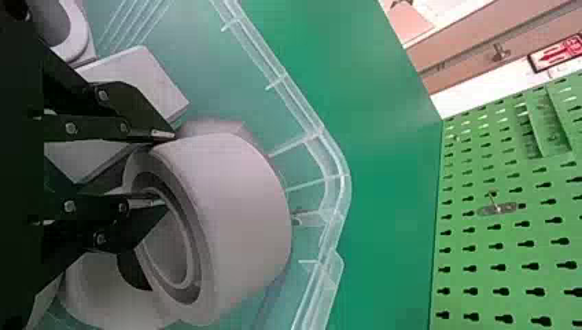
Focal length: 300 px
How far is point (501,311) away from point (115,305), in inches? Roughly 23.5 inches.
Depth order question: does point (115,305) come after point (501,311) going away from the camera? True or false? false
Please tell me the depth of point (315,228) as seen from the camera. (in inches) Somewhere near 8.5 inches.
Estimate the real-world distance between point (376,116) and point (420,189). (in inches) Around 8.6 inches.
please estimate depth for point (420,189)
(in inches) It's about 28.6 inches away.
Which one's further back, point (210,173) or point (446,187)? I think point (446,187).
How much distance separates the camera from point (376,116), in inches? Roughly 26.1 inches.
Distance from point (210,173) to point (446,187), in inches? Roughly 31.6 inches in a straight line.
